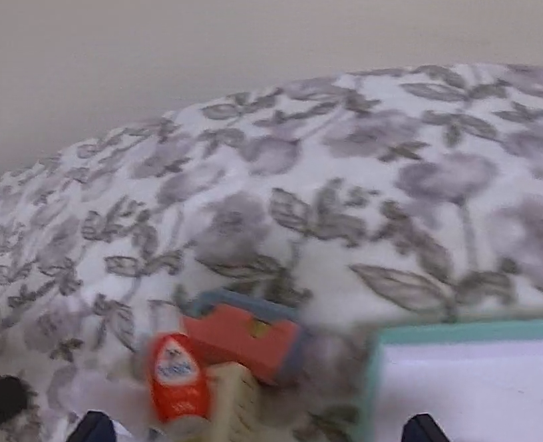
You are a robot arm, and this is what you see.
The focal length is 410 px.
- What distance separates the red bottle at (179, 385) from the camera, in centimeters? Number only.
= 17.4
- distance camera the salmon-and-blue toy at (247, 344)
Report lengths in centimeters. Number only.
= 20.2
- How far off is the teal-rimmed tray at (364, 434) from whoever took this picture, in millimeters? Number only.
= 145
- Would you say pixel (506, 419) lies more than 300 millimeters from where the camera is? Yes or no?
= no
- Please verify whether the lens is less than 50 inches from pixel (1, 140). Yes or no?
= yes
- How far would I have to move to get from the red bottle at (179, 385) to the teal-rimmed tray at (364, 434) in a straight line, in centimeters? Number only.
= 8.6
